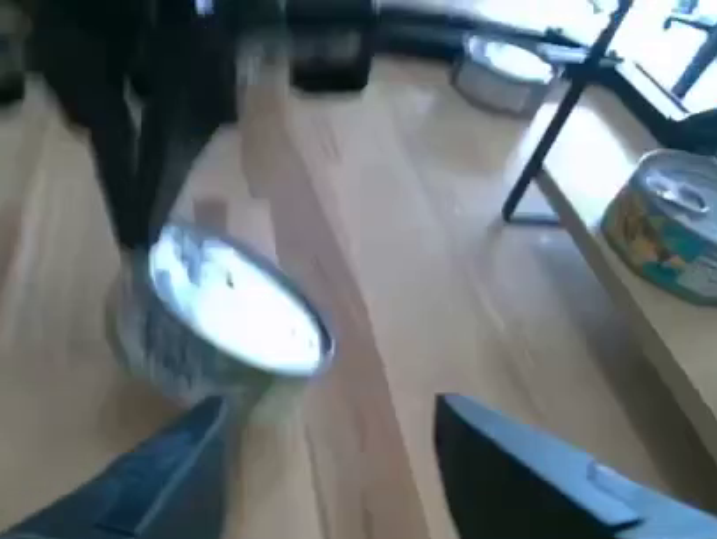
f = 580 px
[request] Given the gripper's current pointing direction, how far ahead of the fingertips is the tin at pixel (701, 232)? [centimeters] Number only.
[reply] 16.5
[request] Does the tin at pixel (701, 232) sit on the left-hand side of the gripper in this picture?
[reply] No
